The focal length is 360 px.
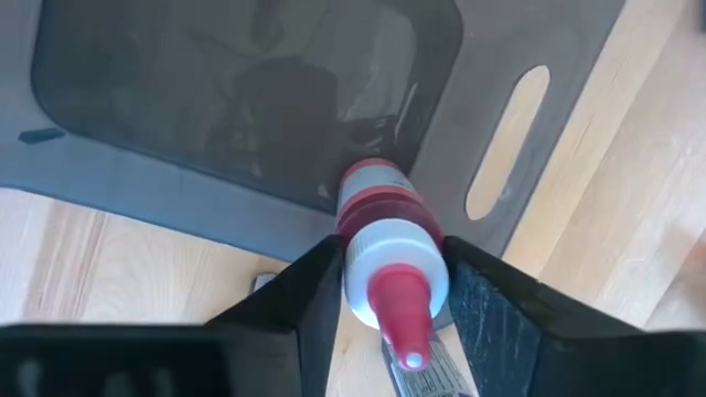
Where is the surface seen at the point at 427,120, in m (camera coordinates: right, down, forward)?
(0.037, -0.039, 0.180)

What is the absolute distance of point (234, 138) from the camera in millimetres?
167

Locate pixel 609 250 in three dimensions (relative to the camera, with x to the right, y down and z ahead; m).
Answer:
(0.157, 0.032, 0.218)

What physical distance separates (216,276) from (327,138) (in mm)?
90

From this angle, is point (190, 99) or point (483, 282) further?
point (190, 99)

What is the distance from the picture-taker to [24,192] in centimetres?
15.9

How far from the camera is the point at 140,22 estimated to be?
149mm

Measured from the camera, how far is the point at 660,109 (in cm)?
19.9

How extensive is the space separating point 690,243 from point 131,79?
12.90 inches

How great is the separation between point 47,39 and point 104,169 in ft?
0.182

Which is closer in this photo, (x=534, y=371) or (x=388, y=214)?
(x=534, y=371)

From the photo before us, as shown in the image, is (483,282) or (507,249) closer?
(483,282)

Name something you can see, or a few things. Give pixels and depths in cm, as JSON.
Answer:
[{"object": "white collar", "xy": [388, 256], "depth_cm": 9.3}, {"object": "small red food coloring bottle", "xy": [381, 210], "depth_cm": 11.0}]

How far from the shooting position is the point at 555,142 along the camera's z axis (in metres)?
0.194

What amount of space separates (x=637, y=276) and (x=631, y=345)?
0.779ft

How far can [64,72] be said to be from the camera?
0.149 meters

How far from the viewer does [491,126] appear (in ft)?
0.611

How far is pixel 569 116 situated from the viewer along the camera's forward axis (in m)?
0.192
